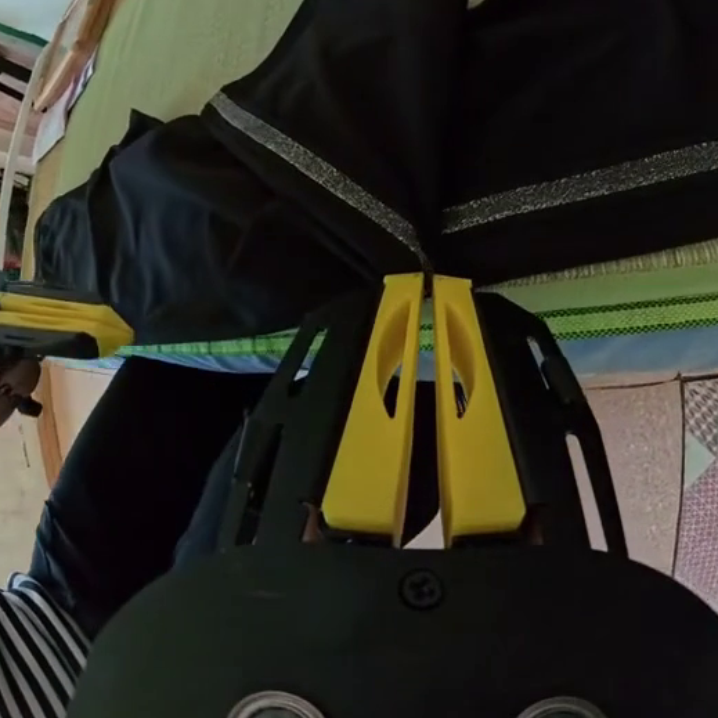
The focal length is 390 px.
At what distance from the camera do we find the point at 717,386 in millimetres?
527

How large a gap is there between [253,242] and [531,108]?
19.0 centimetres

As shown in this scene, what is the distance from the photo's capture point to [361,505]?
0.07 metres

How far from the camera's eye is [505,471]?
0.07 meters

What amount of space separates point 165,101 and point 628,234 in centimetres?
50.7

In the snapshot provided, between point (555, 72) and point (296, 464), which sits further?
point (555, 72)

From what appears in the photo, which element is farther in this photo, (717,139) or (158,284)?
(158,284)

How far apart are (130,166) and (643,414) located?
0.88m

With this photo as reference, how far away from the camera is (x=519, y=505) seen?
63mm

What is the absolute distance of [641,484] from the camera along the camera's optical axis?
2.065 ft

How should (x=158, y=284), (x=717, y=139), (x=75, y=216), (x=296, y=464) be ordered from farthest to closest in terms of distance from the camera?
(x=75, y=216)
(x=158, y=284)
(x=717, y=139)
(x=296, y=464)

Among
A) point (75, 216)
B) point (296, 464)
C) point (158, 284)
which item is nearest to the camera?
point (296, 464)

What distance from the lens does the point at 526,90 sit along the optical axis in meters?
0.17

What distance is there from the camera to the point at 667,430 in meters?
0.59

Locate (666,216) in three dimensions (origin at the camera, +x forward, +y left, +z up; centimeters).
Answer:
(13.9, -14.6, 6.4)

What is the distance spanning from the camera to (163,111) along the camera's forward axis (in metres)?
0.38

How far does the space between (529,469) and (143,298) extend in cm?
39.1

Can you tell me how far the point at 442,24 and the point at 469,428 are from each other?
0.731 feet

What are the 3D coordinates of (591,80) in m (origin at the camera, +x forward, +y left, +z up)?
(0.146, -0.120, 0.145)

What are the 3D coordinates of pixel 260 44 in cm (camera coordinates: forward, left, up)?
(28.5, 10.6, 28.6)

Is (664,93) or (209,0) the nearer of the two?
(664,93)

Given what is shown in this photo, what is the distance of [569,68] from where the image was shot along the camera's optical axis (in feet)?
0.49
